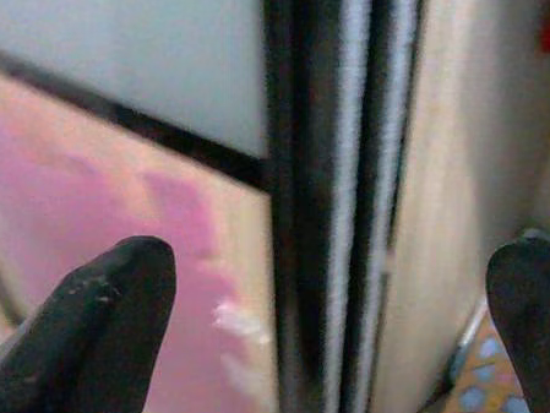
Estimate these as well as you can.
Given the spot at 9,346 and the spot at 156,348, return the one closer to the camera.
the spot at 9,346

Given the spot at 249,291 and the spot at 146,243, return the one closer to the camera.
the spot at 146,243

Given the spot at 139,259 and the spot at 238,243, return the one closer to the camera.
the spot at 139,259

